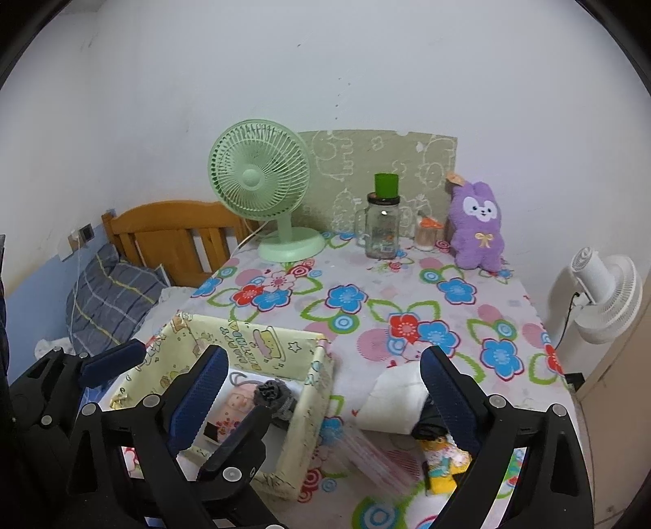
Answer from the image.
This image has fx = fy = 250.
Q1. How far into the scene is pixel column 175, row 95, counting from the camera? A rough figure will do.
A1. ~55cm

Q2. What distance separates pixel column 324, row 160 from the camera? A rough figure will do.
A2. ~60cm

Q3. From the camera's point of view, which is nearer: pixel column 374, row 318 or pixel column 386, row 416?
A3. pixel column 386, row 416

